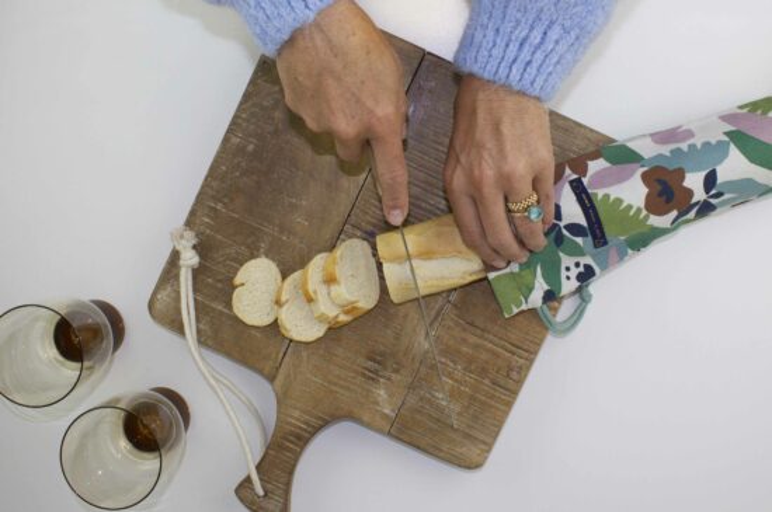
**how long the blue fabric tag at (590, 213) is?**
60 millimetres

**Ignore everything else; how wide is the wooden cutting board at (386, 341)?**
368 millimetres

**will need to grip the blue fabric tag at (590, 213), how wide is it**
11 millimetres

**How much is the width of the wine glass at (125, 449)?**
89 millimetres

